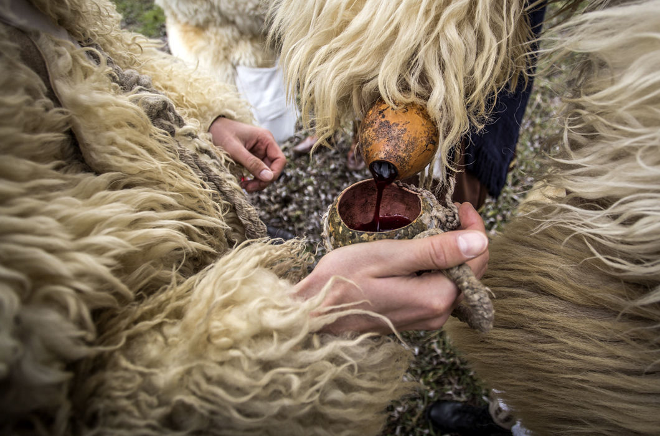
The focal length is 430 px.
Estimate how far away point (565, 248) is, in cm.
39.0
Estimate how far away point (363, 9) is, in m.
0.384
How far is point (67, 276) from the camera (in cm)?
25.3
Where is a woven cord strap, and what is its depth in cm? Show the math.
Location: (464, 274)
Endpoints: (450, 178), (482, 331)
Apparent size = sqrt((482 - 450)^2 + (331 - 178)^2) = 156 px
Real size ≈ 12.0 cm
Distance from the camera = focal length * real size / apparent size = 430 * 12.0 / 156 = 33.1 cm
